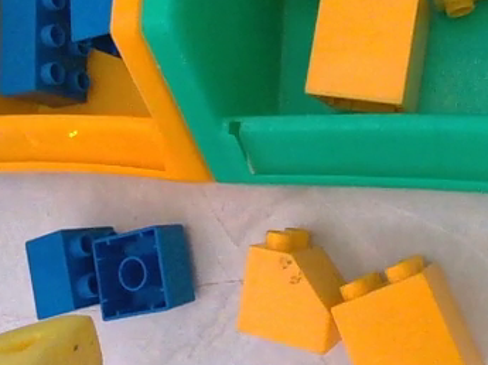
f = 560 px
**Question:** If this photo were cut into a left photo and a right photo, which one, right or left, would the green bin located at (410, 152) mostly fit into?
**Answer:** Right.

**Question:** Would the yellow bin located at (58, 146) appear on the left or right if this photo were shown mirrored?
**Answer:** Right.

